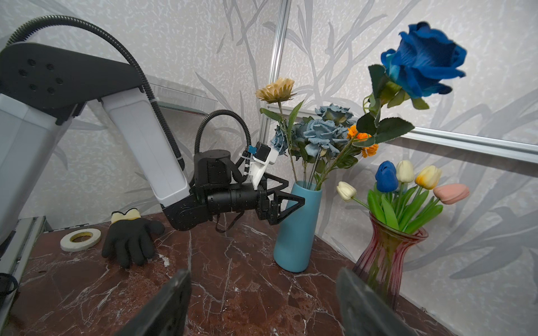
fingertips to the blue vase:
16 inches.
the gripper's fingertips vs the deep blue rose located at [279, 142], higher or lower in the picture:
Lower.
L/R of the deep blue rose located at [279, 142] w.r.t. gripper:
Right.
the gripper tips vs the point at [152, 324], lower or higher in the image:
Higher.
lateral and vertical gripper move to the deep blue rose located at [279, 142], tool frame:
Right: 1 inch, down: 2 inches.
